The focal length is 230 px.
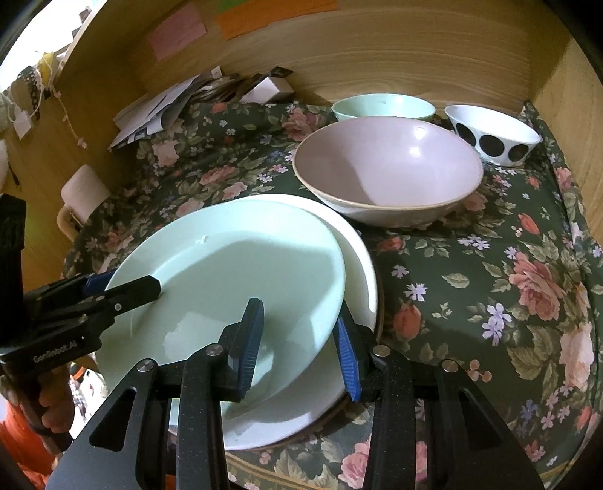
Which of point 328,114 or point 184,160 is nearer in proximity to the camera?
point 328,114

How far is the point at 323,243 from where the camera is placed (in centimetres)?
13.9

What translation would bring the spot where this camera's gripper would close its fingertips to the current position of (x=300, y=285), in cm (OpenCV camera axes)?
(0.2, -1.6, 0.7)

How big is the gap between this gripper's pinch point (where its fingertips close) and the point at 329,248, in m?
0.042

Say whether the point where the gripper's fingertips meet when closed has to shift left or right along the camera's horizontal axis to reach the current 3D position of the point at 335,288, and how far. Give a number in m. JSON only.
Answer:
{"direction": "right", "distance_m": 0.019}

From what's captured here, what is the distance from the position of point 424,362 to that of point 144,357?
0.605ft

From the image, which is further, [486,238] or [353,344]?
[486,238]

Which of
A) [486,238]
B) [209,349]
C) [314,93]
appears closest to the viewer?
[209,349]

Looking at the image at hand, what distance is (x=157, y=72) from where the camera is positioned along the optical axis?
34.1 cm

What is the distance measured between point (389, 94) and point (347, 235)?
1.007 feet

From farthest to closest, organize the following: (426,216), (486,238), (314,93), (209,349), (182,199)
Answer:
(314,93), (182,199), (486,238), (426,216), (209,349)

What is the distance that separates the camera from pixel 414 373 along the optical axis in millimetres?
65

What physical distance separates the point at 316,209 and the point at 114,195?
0.384 meters

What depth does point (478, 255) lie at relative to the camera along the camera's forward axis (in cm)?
13.6

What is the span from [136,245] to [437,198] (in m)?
0.362

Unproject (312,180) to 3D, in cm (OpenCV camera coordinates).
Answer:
(1.3, -5.4, 17.4)

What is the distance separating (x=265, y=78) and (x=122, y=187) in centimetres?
33.0

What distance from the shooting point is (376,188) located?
0.208 metres

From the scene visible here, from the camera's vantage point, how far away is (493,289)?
0.113 metres

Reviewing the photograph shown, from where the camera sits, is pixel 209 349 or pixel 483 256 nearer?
pixel 209 349

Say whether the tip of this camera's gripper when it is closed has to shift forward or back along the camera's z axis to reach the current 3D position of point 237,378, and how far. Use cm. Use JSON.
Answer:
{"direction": "back", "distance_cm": 6.2}

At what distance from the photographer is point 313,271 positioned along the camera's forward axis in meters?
0.136

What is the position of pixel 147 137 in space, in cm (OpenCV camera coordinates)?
(-25.9, -19.6, 31.1)

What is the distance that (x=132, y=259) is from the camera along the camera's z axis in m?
0.161

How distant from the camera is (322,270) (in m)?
0.132

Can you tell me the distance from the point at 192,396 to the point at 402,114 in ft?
1.301

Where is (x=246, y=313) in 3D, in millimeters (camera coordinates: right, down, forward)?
(-22, 29, 102)
